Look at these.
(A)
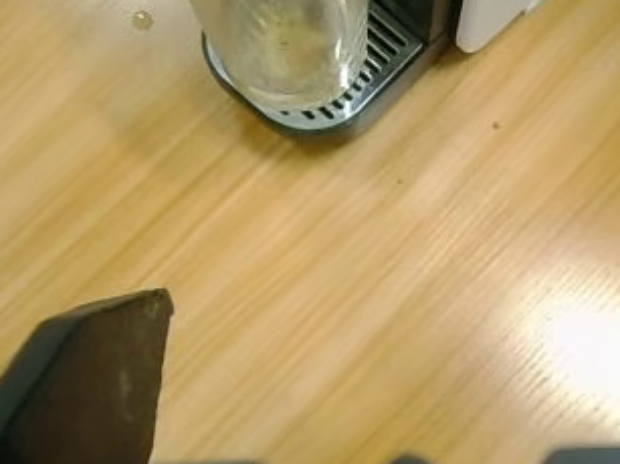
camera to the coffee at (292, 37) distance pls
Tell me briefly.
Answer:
9.1 inches, roughly.
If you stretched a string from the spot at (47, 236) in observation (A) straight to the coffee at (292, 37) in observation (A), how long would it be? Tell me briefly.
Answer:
About 5.8 inches.
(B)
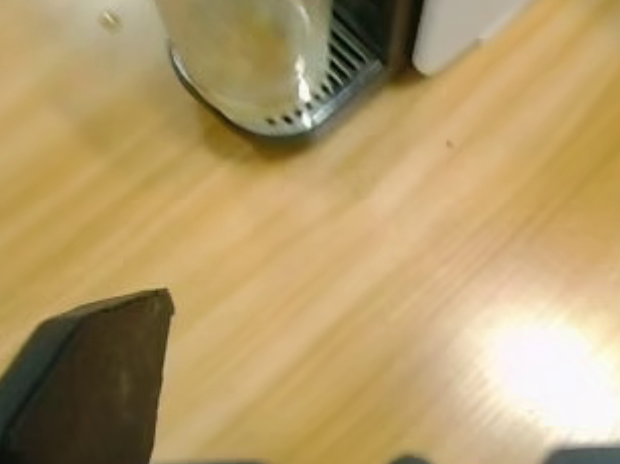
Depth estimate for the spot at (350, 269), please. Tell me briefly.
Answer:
Approximately 11.4 inches.
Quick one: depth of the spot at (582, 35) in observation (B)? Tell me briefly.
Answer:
Looks like 13.4 inches.
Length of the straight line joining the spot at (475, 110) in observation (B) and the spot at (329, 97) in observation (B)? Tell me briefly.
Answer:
roughly 3.2 inches
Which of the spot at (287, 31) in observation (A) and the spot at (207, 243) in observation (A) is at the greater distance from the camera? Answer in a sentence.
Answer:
The spot at (207, 243) in observation (A) sits farther back.
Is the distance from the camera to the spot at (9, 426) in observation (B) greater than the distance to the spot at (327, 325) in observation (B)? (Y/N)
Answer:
N
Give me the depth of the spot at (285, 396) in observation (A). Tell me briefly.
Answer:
Approximately 10.3 inches.
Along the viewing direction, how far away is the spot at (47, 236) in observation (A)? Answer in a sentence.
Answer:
Its depth is about 11.6 inches.
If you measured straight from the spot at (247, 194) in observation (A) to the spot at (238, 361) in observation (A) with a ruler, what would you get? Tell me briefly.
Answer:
Around 3.1 inches, point to point.
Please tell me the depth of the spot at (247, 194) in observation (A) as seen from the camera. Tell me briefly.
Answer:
11.6 inches.
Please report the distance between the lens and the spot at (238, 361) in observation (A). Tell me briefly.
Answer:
Close to 10.5 inches.
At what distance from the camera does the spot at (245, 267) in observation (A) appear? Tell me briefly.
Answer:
Depth: 11.1 inches.
